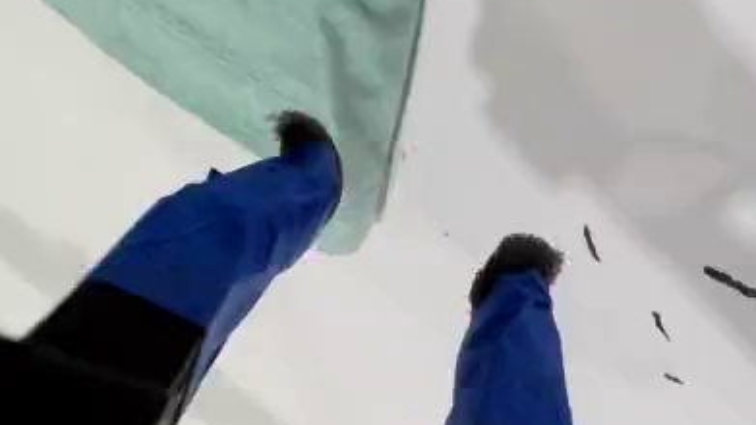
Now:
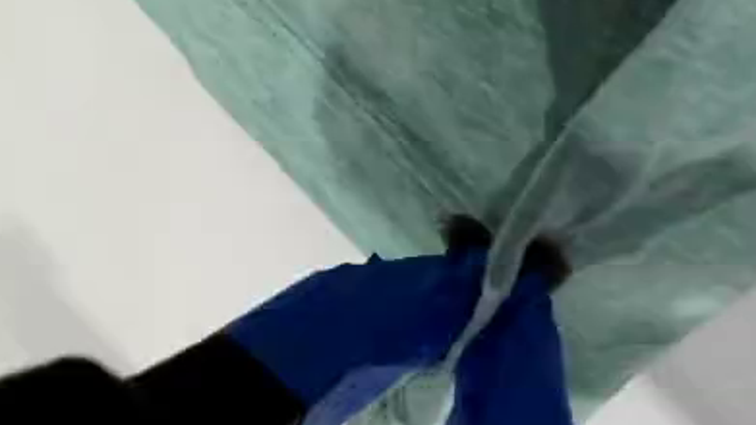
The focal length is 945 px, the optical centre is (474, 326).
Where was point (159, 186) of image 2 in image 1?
[141, 150]
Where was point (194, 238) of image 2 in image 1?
[162, 177]
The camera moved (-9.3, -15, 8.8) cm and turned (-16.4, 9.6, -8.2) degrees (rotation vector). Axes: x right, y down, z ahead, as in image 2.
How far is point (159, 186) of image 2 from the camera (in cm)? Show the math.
Same point in image 1: (141, 150)
Lens distortion: small
Without the rotation = (141, 150) rotated by (16.4, -9.6, 8.2) degrees = (-46, -254)
Shift in y = -254 - 186 = -440 px
Pixels from centre = -254 - 326 = -580 px
Depth = (focal length * move down - pixels from centre * move ahead) / shift = (945 * (-15) - (-580) * 8.8) / (-440) = (-14175 - (-5104)) / (-440) = -9071 / (-440) = 20.6 cm
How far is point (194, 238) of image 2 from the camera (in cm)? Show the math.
Same point in image 1: (162, 177)
Lens distortion: small
Without the rotation = (162, 177) rotated by (16.4, -9.6, 8.2) degrees = (-20, -212)
Shift in y = -212 - 238 = -450 px
Pixels from centre = -212 - 326 = -538 px
Depth = (focal length * move down - pixels from centre * move ahead) / shift = (945 * (-15) - (-538) * 8.8) / (-450) = (-14175 - (-4734.4)) / (-450) = -9440.6 / (-450) = 21.0 cm
